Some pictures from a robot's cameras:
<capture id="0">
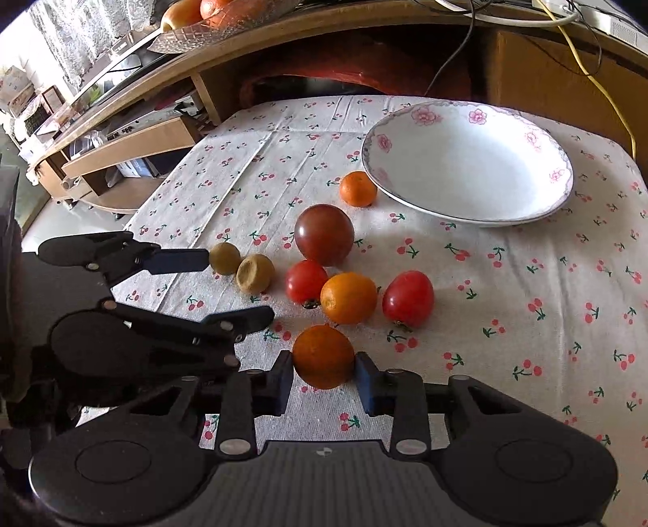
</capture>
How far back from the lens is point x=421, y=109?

10.1 in

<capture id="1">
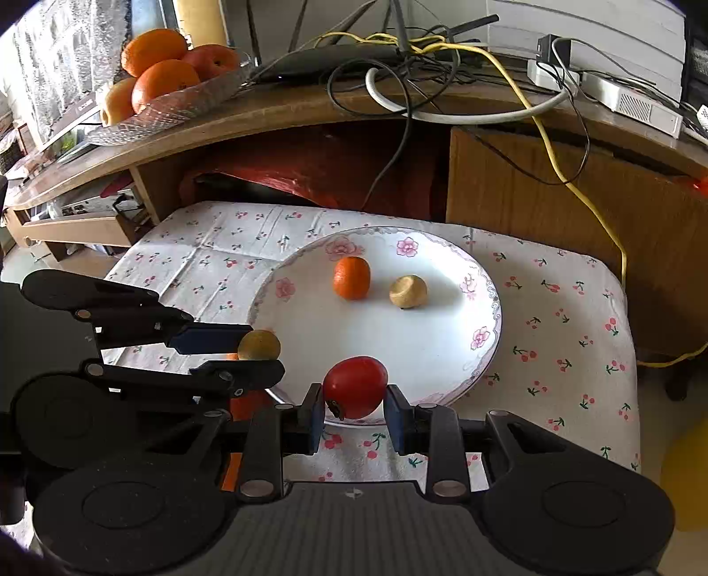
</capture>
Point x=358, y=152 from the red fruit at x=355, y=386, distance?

13.6 in

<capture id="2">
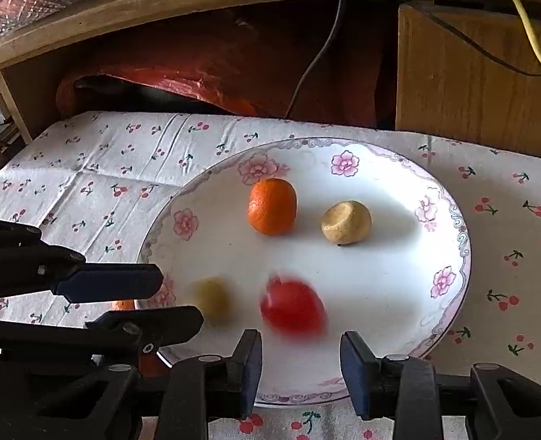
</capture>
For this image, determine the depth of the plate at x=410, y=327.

7.3 in

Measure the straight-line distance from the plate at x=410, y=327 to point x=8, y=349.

6.7 in

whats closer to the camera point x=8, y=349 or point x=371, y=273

point x=8, y=349

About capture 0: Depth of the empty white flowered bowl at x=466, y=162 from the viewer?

9.1 in

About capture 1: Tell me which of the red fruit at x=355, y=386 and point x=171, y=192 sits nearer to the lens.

the red fruit at x=355, y=386

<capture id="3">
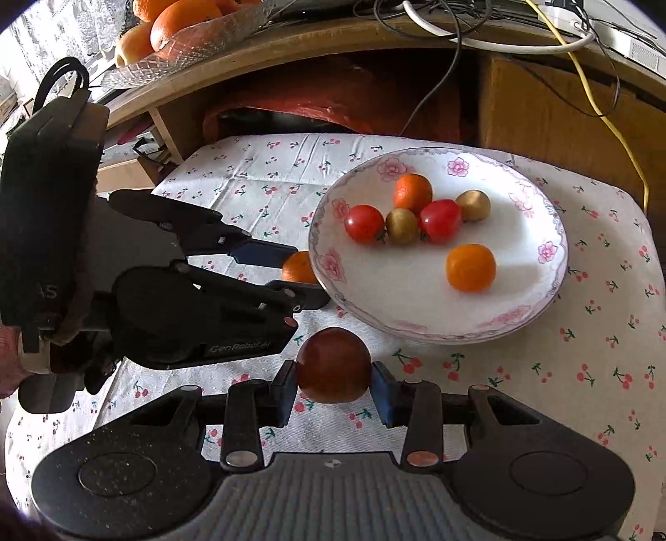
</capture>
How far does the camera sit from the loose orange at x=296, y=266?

8.3 in

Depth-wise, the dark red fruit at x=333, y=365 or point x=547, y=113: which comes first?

the dark red fruit at x=333, y=365

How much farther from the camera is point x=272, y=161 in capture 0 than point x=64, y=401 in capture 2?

9.3 in

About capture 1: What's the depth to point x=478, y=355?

7.7 in

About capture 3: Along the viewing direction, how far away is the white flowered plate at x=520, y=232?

7.8 in

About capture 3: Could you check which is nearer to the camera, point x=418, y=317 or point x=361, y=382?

point x=361, y=382

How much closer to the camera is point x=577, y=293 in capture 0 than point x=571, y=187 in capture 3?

2.5 in

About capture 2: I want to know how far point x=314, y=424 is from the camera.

7.0 in

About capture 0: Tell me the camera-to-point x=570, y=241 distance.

6.7 in

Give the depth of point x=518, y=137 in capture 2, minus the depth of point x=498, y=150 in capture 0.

1.4 in

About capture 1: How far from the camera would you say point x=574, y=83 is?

9.2 in

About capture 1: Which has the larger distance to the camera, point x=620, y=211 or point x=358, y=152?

point x=358, y=152

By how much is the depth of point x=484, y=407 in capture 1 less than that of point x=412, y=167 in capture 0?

1.7 in

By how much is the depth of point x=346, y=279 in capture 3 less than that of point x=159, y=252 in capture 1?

6.1 in

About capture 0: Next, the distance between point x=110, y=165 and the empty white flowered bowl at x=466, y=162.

27.4 in

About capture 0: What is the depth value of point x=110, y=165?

20.3 in

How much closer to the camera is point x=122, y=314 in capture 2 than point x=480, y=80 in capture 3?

5.2 in

